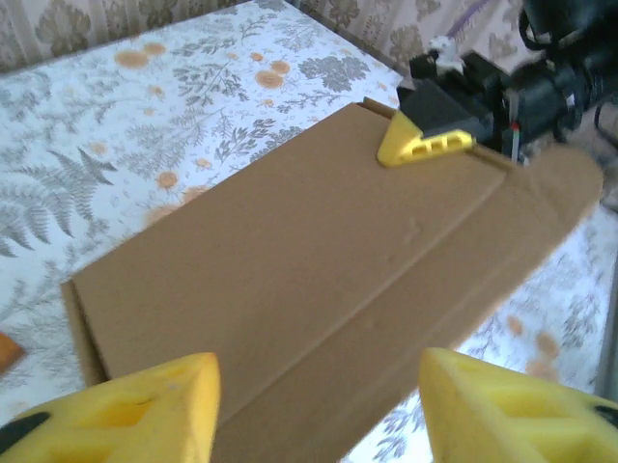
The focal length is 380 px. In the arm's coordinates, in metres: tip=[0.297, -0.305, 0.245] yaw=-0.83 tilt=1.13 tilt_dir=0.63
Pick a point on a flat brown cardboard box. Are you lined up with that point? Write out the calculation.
Flat brown cardboard box: pixel (291, 261)
Going straight down, the gripper lands at: (269, 437)
Offset right in the picture ≈ 0.006 m
Offset up in the picture ≈ 0.097 m
Picture right, in the arm's axes = (cos(yaw), sin(yaw)) = (cos(-0.83), sin(-0.83)) = (0.675, -0.738)
Picture up, in the arm's axes = (-sin(yaw), cos(yaw)) = (0.738, 0.675)
Move = offset right × picture right + offset up × picture up = 0.006 × (0.675, -0.738) + 0.097 × (0.738, 0.675) = (0.076, 0.061) m
New position = tip + move = (0.297, -0.305) + (0.076, 0.061) = (0.373, -0.244) m
Distance to move = √(0.076² + 0.061²) = 0.097 m
Lined up (within 0.02 m)? 0.097 ≥ 0.02, so no
